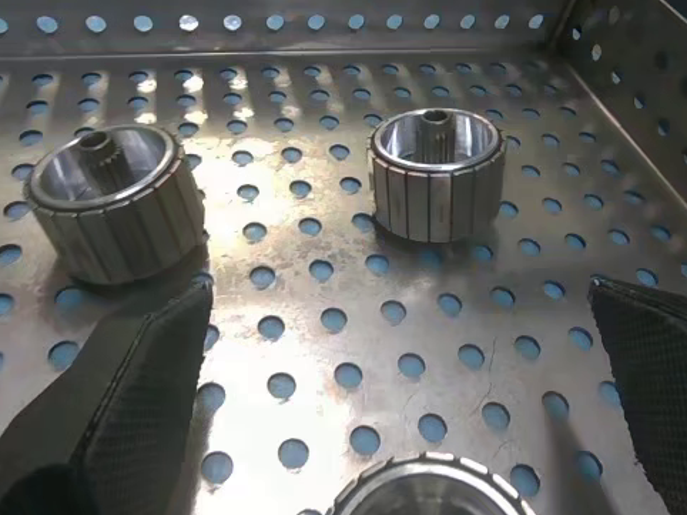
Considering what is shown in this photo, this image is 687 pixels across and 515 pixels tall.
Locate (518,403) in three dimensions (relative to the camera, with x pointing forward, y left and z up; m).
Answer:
(0.123, -0.039, -0.032)

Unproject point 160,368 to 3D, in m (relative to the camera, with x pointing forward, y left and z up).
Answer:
(0.077, 0.025, -0.015)

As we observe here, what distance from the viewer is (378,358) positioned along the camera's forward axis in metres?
0.128

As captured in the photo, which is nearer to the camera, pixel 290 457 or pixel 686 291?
pixel 290 457

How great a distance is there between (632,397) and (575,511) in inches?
1.28

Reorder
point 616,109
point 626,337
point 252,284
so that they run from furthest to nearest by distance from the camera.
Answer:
point 616,109
point 252,284
point 626,337

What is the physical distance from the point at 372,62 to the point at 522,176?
0.074 m

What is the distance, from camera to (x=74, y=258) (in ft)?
0.424

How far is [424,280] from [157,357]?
0.082 metres

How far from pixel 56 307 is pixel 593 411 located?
0.408ft

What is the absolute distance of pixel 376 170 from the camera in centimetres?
14.9

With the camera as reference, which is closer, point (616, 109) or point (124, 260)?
point (124, 260)

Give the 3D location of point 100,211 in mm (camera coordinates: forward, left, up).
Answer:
(120, 53, 10)

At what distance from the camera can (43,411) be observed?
6.3 cm

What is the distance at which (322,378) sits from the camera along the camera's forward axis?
12.4 centimetres

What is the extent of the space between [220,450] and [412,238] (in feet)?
0.245

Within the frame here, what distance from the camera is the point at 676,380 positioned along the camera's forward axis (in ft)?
0.251

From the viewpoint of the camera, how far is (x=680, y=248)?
0.163 metres

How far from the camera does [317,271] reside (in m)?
0.143

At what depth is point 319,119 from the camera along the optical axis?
18.3cm

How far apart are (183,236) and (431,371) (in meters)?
0.068

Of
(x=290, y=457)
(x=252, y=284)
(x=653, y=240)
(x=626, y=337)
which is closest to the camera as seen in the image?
(x=626, y=337)
